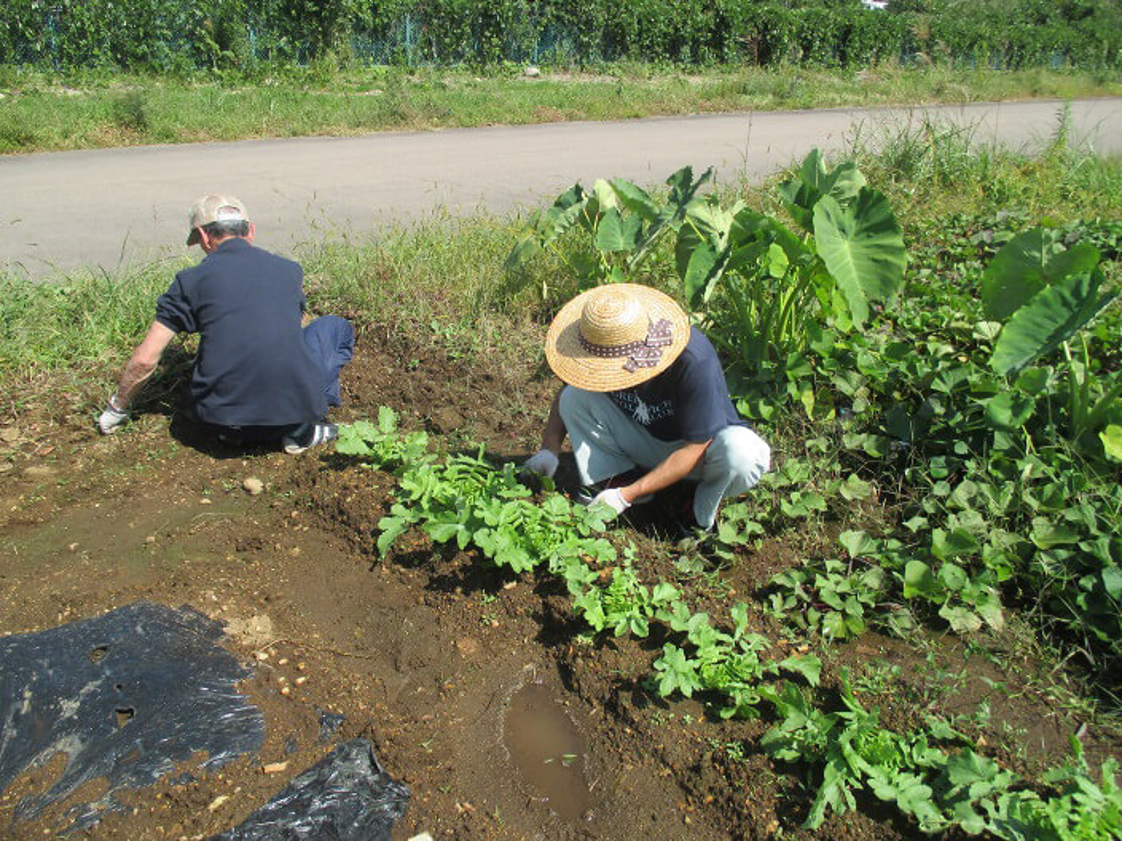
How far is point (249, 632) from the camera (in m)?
2.953
